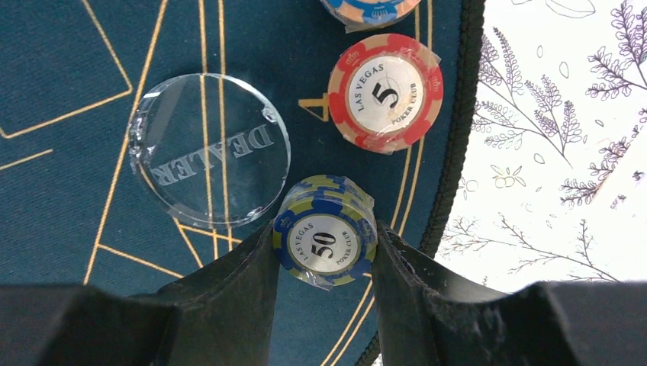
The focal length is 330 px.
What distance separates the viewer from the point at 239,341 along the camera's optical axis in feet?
0.265

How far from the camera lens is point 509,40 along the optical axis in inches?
4.98

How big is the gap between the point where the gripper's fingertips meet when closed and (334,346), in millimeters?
72

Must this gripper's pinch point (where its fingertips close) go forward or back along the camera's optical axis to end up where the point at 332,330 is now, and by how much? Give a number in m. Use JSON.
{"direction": "forward", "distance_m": 0.022}

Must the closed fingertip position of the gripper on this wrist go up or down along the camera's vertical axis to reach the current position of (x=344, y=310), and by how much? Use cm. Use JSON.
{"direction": "down", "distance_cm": 4.4}

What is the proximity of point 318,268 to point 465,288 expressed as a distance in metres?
0.066

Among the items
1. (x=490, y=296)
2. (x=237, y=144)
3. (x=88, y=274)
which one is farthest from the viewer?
(x=88, y=274)

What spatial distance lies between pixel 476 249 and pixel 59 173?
0.629 ft

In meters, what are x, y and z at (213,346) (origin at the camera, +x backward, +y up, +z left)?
(-0.063, -0.031, 0.022)

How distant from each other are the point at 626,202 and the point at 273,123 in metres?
0.164

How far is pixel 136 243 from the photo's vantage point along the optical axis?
15.3 centimetres

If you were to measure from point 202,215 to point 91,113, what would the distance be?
60mm

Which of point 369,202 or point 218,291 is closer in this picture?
point 218,291

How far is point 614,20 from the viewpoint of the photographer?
0.124 meters

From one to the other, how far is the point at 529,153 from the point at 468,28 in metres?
0.061

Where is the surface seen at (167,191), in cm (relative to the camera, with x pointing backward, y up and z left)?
(-13.9, -0.2, 6.7)

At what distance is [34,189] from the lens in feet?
0.469

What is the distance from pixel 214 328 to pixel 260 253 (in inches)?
1.62

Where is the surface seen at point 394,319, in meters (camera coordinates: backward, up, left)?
(-0.096, -0.039, -0.020)

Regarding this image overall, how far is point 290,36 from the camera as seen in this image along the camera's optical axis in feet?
0.400

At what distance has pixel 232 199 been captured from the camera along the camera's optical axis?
5.56 inches

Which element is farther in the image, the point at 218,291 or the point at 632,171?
the point at 632,171

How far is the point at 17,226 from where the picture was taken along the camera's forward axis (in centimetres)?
14.9

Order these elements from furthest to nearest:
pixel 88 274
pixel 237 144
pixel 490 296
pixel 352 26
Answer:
pixel 88 274, pixel 237 144, pixel 352 26, pixel 490 296

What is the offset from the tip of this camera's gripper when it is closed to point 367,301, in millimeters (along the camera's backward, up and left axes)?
(-15, -39, -21)

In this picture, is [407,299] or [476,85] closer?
[407,299]

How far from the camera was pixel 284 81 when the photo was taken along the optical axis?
0.419ft
